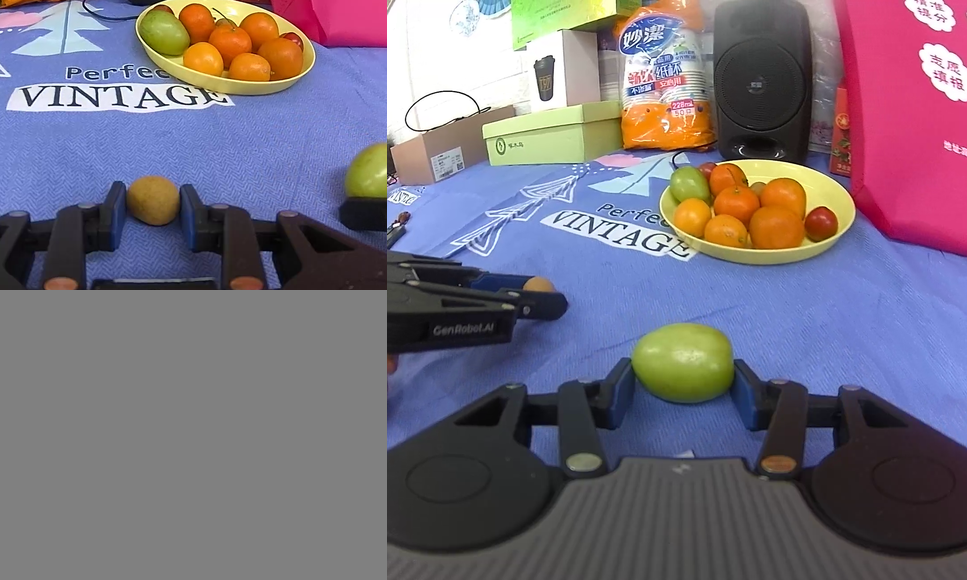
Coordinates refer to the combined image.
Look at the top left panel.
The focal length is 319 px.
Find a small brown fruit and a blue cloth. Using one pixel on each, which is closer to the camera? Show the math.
Small brown fruit: at (152, 200), depth ~ 13.9 cm
Blue cloth: at (98, 142), depth ~ 19.4 cm
Compare the depths: 13.9 < 19.4
Closer to the camera: small brown fruit
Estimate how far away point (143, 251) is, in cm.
13.6
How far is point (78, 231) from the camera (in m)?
0.08
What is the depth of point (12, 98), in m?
0.22
